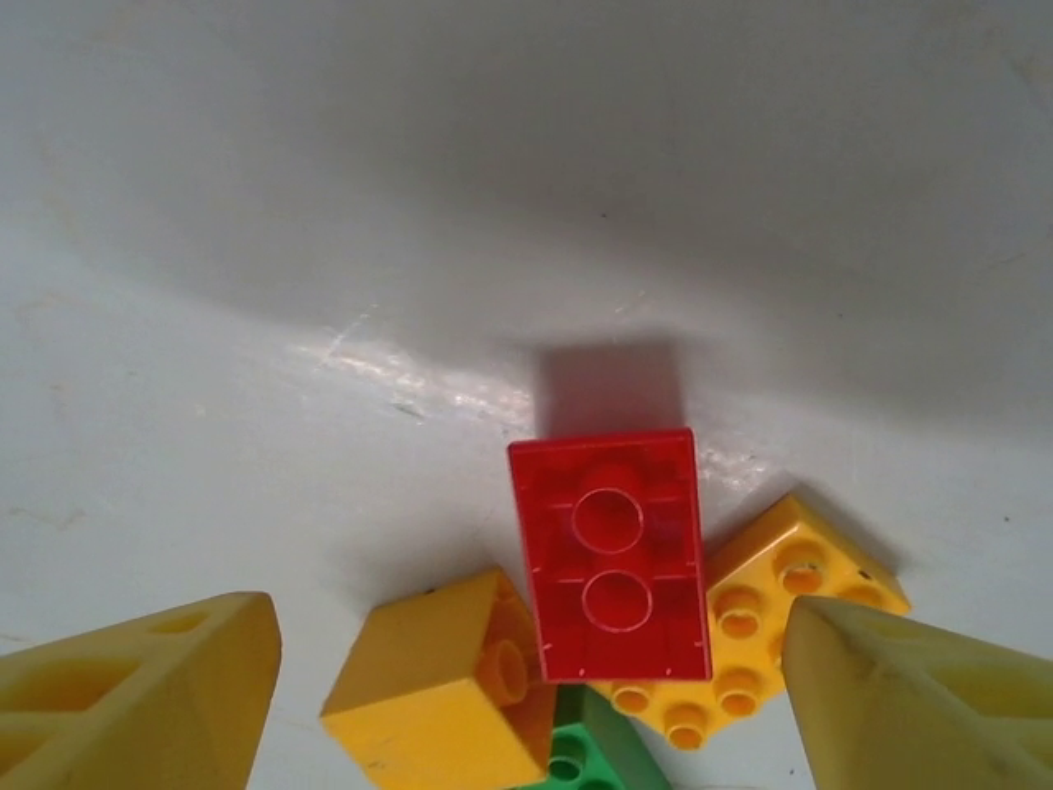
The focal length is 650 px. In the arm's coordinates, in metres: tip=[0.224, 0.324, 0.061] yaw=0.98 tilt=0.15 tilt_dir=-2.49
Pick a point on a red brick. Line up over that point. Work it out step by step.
Red brick: at (612, 555)
Going straight down, the gripper lands at: (551, 523)
Offset right in the picture ≈ 0.011 m
Offset up in the picture ≈ -0.005 m
Picture right, in the arm's axes = (cos(yaw), sin(yaw)) = (cos(0.98), sin(0.98)) = (0.557, 0.830)
Picture up, in the arm's axes = (-sin(yaw), cos(yaw)) = (-0.830, 0.557)
Move = offset right × picture right + offset up × picture up = 0.011 × (0.557, 0.830) + (-0.005) × (-0.830, 0.557) = (0.010, 0.006) m
New position = tip + move = (0.224, 0.324) + (0.010, 0.006) = (0.234, 0.330) m
Length of the move = √(0.010² + 0.006²) = 0.012 m
Lined up before moving (within 0.02 m)? 0.012 < 0.02, so yes
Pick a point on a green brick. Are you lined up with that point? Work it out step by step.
Green brick: at (591, 762)
Going straight down, the gripper lands at: (551, 523)
Offset right in the picture ≈ 0.010 m
Offset up in the picture ≈ -0.065 m
Picture right, in the arm's axes = (cos(yaw), sin(yaw)) = (cos(0.98), sin(0.98)) = (0.557, 0.830)
Picture up, in the arm's axes = (-sin(yaw), cos(yaw)) = (-0.830, 0.557)
Move = offset right × picture right + offset up × picture up = 0.010 × (0.557, 0.830) + (-0.065) × (-0.830, 0.557) = (0.060, -0.028) m
New position = tip + move = (0.224, 0.324) + (0.060, -0.028) = (0.284, 0.296) m
Length of the move = √(0.060² + (-0.028)²) = 0.066 m
Lined up (within 0.02 m)? 0.066 ≥ 0.02, so no
